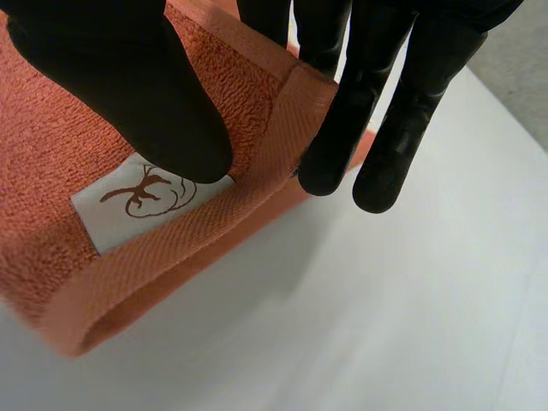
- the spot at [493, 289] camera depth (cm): 33.8
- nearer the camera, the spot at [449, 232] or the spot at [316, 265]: spot at [316, 265]
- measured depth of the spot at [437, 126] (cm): 43.5
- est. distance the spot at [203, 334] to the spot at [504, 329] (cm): 28.9
